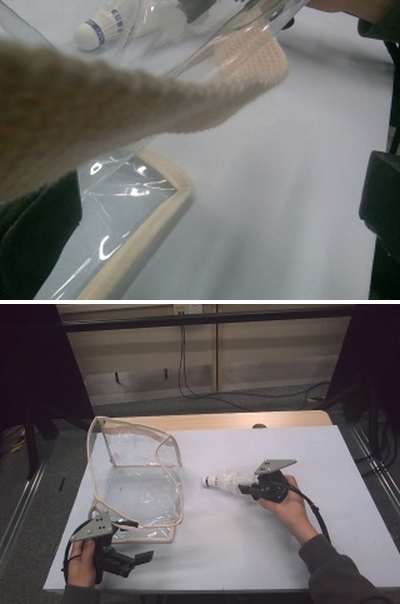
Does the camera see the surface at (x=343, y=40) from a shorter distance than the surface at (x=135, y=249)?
No.

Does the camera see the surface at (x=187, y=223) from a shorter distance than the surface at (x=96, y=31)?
Yes.

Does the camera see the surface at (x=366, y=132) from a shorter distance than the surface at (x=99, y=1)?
Yes.

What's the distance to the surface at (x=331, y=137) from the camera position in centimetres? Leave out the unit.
26.0

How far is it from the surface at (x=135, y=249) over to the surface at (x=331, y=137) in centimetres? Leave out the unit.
19.5

